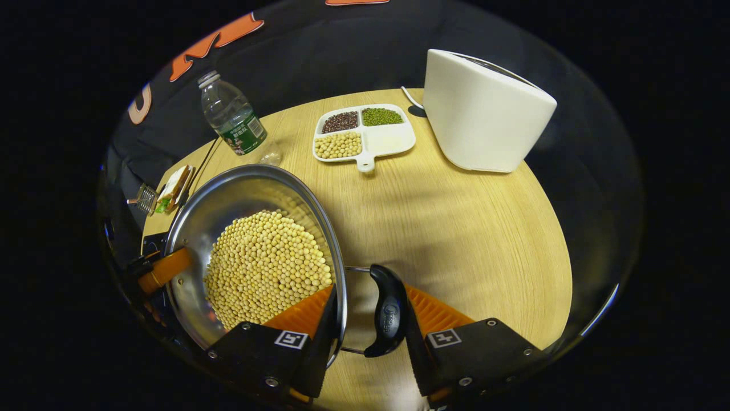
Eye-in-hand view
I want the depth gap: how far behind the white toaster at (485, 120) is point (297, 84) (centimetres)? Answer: Relative to the white toaster at (485, 120), point (297, 84) is further back by 20.4 cm.
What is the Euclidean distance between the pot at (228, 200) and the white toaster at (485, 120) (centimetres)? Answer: The estimated distance from the white toaster at (485, 120) to the pot at (228, 200) is 31.7 cm.
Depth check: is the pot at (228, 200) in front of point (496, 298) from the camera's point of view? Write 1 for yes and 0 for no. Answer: 0
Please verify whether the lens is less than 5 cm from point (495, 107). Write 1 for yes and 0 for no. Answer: 0
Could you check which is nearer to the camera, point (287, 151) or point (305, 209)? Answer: Looking at point (287, 151) and point (305, 209), what sits nearer the lens is point (305, 209).
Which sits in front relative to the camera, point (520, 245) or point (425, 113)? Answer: Looking at point (520, 245) and point (425, 113), the camera sits closer to point (520, 245).
